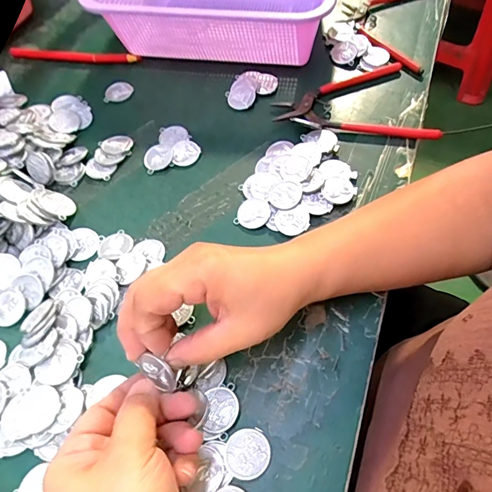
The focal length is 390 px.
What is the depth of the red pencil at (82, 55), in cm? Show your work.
Edges: (9, 53), (140, 60)
Actual span across the view ~ 15.6 cm
Apparent span = sqrt((140 - 9)**2 + (60 - 53)**2) = 131 px
Distance from the camera = focal length * actual span / apparent span = 390 * 15.6 / 131 = 46.4 cm
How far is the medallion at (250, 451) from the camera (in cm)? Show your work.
Edges: (247, 428), (247, 481)
Actual span across the view ~ 3.4 cm
Apparent span = 481 - 428 = 53 px
Distance from the camera = focal length * actual span / apparent span = 390 * 3.4 / 53 = 25.0 cm
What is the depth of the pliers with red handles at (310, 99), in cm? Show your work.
Edges: (274, 118), (444, 135)
Actual span across the view ~ 18.0 cm
Apparent span = sqrt((444 - 274)**2 + (135 - 118)**2) = 171 px
Distance from the camera = focal length * actual span / apparent span = 390 * 18.0 / 171 = 41.1 cm
